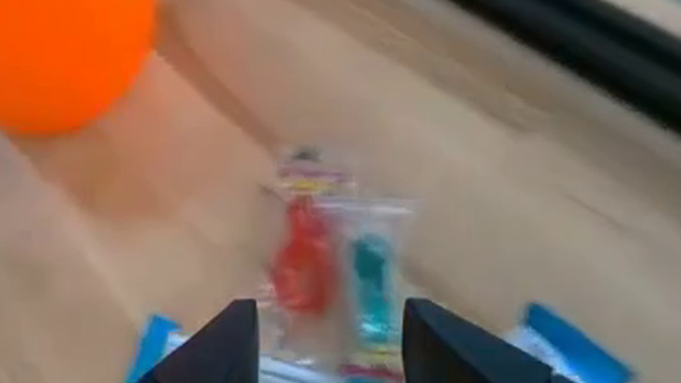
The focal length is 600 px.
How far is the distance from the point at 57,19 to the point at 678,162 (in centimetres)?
23.3

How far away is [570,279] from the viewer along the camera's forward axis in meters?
0.20

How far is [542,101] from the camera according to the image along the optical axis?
229 millimetres

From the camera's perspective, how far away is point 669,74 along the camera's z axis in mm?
213

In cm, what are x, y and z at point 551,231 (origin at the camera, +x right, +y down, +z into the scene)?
(7.2, 1.4, 21.0)

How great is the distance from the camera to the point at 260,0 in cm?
28.3

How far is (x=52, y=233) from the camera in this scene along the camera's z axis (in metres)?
0.26

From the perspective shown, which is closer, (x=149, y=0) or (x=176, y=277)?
(x=176, y=277)

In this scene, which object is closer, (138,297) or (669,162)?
(669,162)

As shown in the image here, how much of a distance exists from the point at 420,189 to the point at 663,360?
95 mm

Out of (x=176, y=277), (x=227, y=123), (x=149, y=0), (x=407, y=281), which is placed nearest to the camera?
(x=407, y=281)

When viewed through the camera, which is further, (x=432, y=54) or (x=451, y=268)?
(x=432, y=54)

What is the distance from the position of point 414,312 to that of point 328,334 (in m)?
0.12

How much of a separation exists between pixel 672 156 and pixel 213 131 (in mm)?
175

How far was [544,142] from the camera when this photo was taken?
0.730ft

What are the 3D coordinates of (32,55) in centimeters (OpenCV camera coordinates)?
(-12.5, -5.5, 23.2)

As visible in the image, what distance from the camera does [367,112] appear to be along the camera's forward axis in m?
0.24

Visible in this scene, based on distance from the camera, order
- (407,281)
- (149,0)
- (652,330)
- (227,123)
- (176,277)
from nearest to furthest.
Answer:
(652,330) < (407,281) < (176,277) < (227,123) < (149,0)

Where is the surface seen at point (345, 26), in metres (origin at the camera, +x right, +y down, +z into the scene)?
(0.001, -0.072, 0.264)

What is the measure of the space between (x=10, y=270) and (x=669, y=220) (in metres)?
0.27

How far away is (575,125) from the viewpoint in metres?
0.22

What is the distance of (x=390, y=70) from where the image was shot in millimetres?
250

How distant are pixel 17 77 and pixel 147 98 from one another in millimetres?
59
